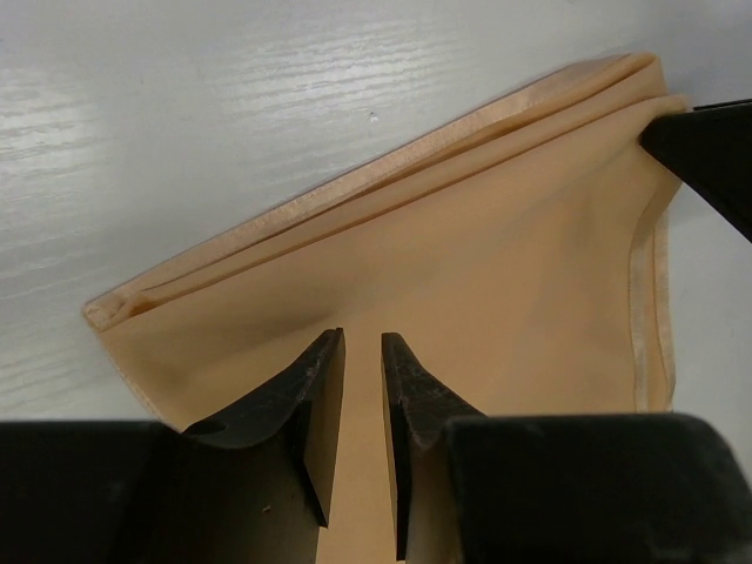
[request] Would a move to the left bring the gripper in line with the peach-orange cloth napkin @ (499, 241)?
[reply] No.
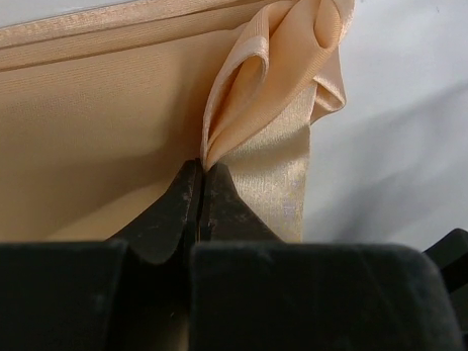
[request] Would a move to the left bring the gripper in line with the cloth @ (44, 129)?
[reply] Yes.
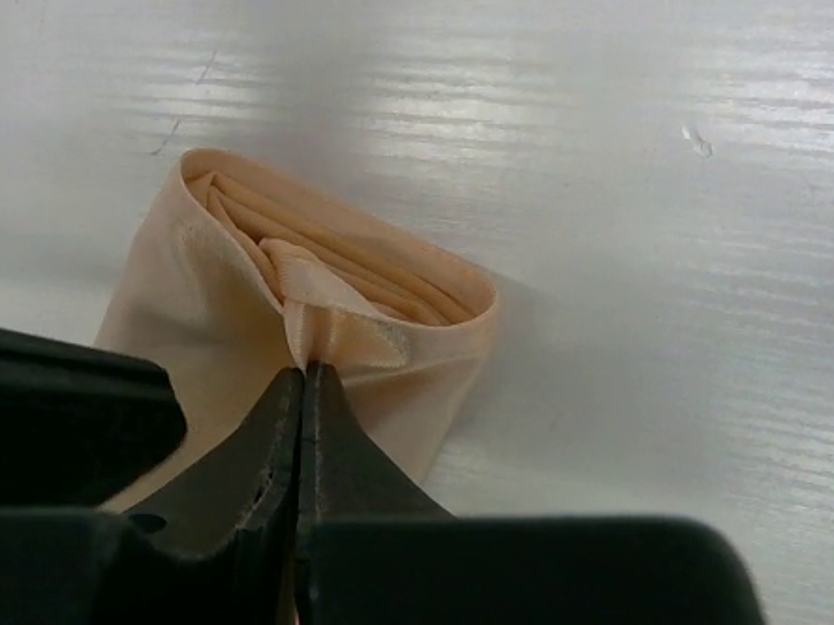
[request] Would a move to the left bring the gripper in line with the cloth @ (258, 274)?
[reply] Yes.
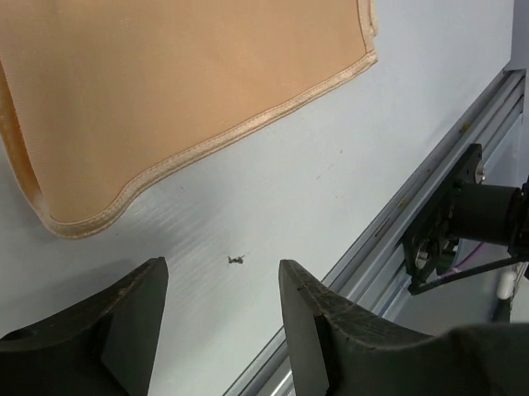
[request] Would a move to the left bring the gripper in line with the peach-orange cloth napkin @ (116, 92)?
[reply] Yes.
